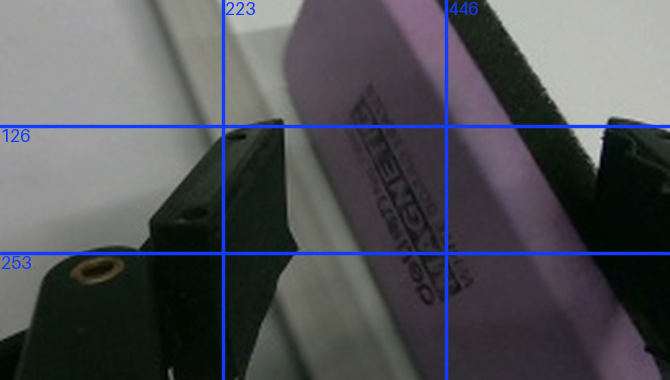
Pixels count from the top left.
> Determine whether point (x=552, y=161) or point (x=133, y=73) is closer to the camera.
Point (x=552, y=161)
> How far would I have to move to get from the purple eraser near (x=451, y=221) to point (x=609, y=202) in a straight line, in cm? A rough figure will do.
Roughly 3 centimeters
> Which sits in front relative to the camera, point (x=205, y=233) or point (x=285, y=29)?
Point (x=205, y=233)
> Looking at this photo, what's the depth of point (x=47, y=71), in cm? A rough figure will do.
Roughly 16 centimeters
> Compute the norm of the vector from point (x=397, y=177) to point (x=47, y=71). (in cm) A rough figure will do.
Roughly 10 centimeters
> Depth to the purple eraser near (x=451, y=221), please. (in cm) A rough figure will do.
Roughly 10 centimeters
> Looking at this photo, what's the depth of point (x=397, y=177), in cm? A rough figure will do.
Roughly 11 centimeters
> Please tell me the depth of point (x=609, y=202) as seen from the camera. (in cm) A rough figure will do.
Roughly 8 centimeters
